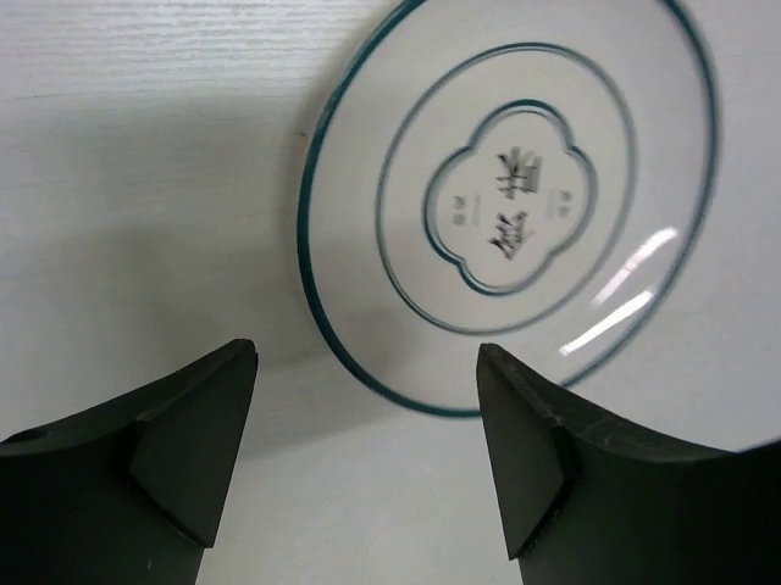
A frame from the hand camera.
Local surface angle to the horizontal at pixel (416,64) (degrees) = 1
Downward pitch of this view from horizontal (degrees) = 59
